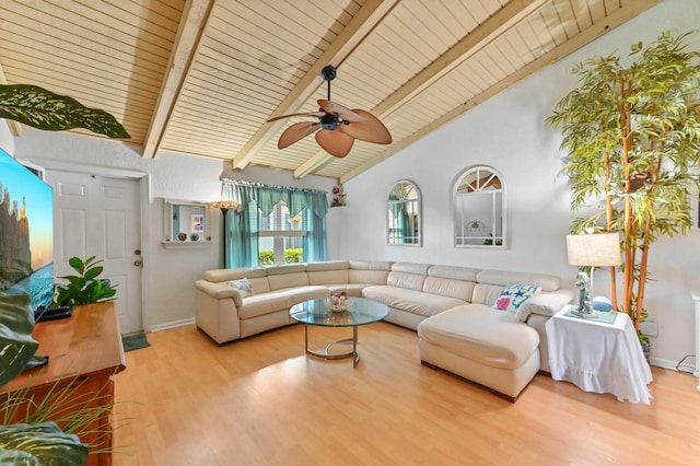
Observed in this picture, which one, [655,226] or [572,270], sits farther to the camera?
[572,270]

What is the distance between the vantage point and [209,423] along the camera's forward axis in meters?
1.92

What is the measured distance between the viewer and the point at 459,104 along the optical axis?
3.77 meters

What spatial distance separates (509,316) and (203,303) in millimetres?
3422

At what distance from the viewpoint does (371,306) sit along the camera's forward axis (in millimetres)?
3178

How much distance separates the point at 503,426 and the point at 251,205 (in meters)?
4.10

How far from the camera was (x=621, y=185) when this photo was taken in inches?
96.3

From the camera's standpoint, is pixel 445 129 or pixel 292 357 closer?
pixel 292 357

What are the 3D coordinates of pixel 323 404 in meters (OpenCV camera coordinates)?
(-0.20, 1.28, 2.11)

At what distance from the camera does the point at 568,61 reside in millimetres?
2994

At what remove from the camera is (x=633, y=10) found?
2.58 meters

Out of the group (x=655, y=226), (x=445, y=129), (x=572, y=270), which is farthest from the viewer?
(x=445, y=129)

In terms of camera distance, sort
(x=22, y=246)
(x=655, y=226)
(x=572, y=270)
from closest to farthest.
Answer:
(x=22, y=246) < (x=655, y=226) < (x=572, y=270)

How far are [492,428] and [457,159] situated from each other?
319cm

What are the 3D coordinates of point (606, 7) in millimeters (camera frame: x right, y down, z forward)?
(2385, -2101, 2623)

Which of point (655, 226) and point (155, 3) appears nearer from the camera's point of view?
point (155, 3)

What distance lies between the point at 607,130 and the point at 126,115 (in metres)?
4.62

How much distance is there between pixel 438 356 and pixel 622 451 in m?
1.22

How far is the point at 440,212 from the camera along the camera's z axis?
13.7 feet

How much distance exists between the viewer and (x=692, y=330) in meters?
2.47

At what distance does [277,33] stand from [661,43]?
10.8 feet

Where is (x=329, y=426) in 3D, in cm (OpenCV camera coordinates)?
(-13, 129, 188)

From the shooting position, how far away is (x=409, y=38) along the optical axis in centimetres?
264
